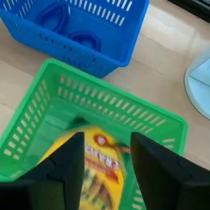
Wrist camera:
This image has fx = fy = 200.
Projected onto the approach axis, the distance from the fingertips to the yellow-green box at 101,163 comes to 4.9 cm.
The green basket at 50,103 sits 13.2 cm from the gripper's fingertips.
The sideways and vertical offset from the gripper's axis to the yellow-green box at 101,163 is 0.2 cm to the left and 5.1 cm down.
